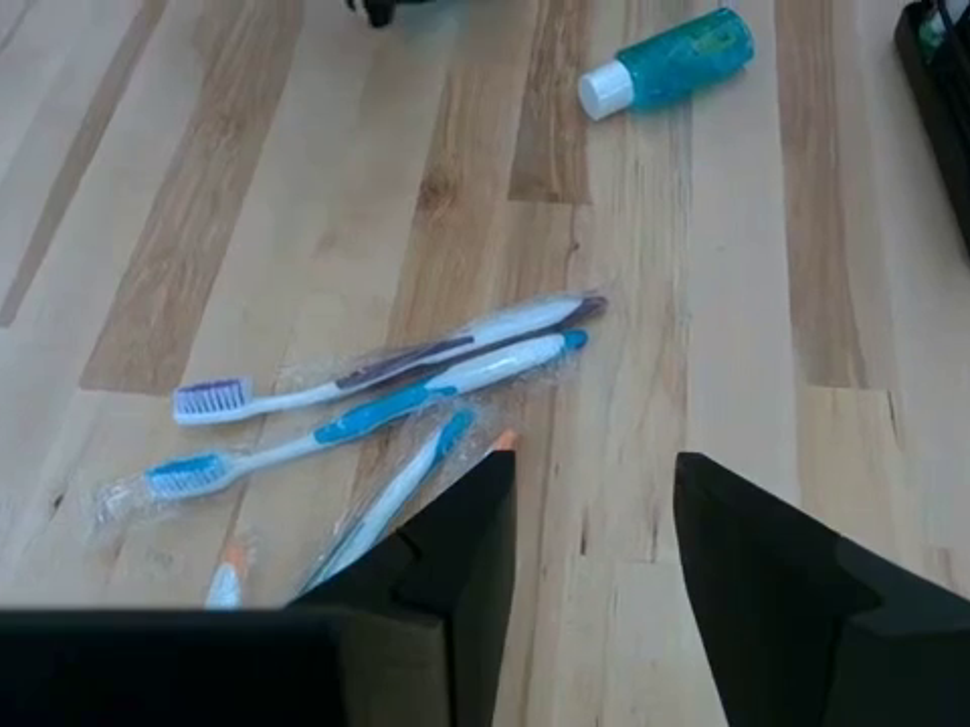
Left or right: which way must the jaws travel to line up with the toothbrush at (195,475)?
Left.
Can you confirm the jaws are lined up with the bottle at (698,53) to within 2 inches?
No
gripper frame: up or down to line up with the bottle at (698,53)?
For pointing at the bottle at (698,53), the required vertical shift in the tool frame is up.
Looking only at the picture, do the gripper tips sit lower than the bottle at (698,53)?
Yes.
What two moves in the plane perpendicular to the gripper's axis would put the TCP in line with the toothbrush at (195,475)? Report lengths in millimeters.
The gripper should go 142 millimeters to the left and 73 millimeters down.
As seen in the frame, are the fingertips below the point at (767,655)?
No.
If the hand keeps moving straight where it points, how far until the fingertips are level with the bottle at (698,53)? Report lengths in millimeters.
I'd say 265 millimeters.
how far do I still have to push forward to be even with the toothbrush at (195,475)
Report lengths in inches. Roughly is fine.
Roughly 5 inches.
